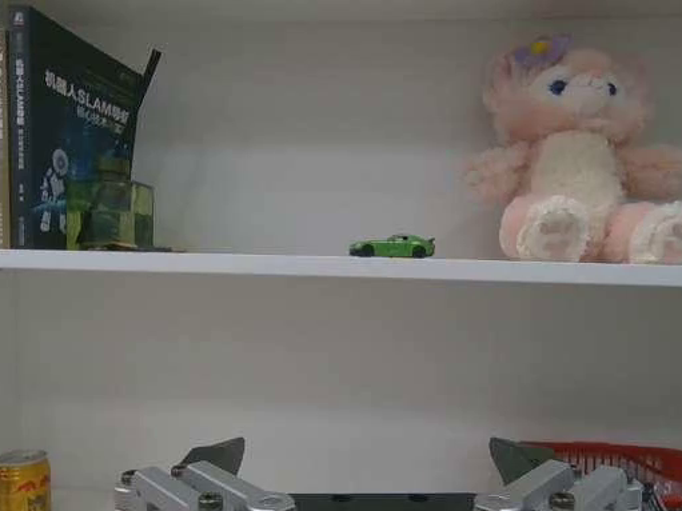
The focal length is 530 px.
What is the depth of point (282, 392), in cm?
74.4
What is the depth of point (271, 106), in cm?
71.1
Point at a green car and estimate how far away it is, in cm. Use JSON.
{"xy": [394, 247], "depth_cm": 49.6}
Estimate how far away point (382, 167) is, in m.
0.704
